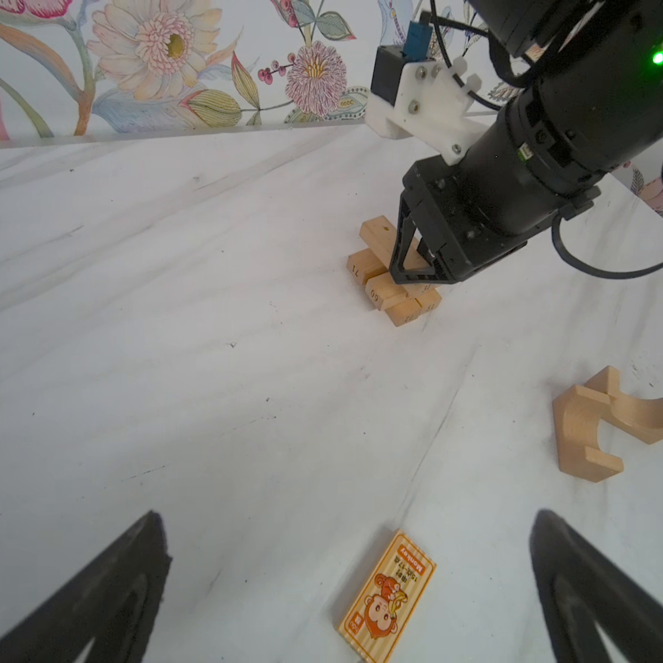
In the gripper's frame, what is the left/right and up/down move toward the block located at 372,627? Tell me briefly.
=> Adjust 13 mm to the right and 138 mm down.
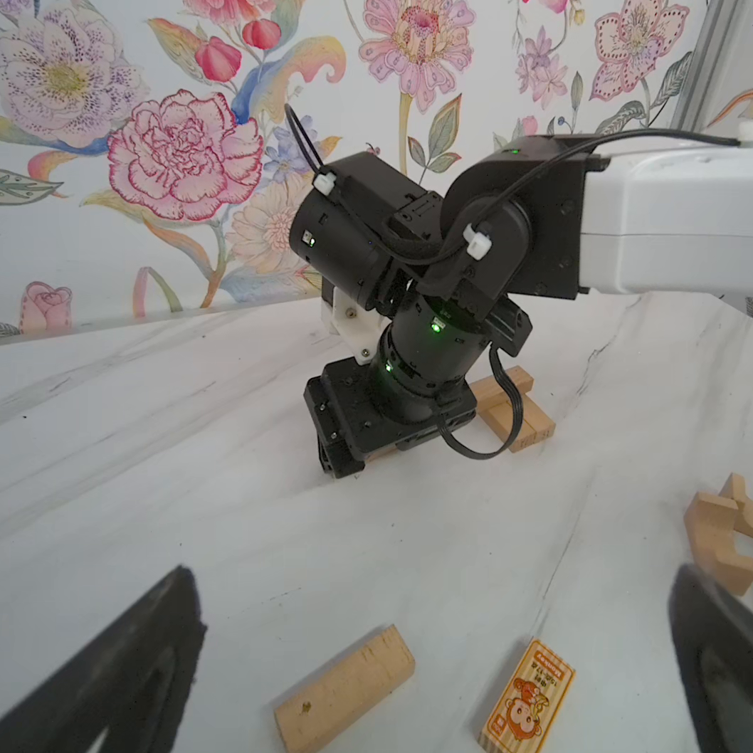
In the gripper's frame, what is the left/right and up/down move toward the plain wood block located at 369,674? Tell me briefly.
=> Adjust 36 mm to the left and 200 mm down.
